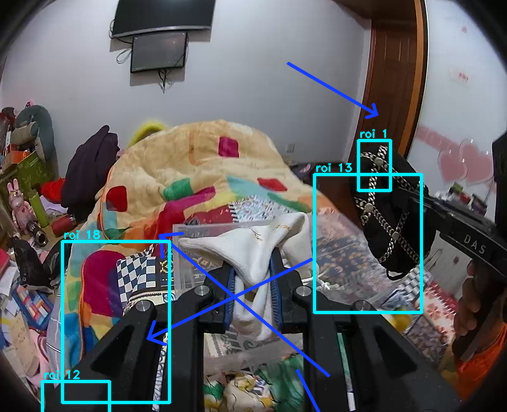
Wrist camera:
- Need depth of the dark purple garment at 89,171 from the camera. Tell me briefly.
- Close to 533mm.
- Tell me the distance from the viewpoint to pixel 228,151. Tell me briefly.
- Maybe 725mm.
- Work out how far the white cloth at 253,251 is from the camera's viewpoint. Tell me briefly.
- That's 115mm.
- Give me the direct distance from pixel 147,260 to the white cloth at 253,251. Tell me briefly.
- Roughly 221mm in a straight line.
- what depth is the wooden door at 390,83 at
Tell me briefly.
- About 1344mm from the camera.
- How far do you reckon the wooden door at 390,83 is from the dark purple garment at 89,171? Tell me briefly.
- ~2467mm
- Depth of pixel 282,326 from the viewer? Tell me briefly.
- Pixel 282,326 sits about 65mm away.
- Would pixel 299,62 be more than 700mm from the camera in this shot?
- yes
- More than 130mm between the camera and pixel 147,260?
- yes
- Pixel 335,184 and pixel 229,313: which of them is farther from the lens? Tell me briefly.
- I'd go with pixel 335,184.
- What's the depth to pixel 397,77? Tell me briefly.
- About 1233mm from the camera.
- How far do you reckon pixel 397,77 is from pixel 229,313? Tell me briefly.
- Roughly 2289mm in a straight line.
